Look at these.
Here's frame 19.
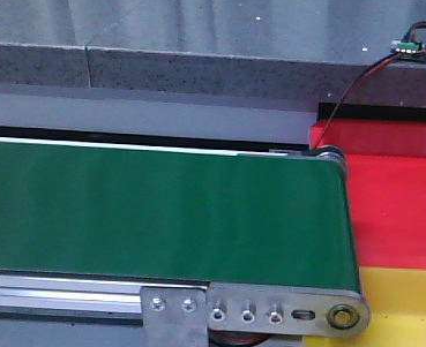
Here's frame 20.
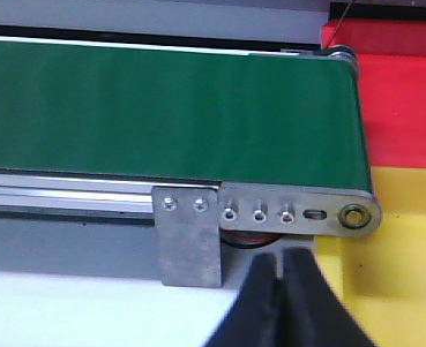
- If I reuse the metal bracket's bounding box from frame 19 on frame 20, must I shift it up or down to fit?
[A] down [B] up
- B
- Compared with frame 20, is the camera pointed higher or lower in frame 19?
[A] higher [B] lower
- A
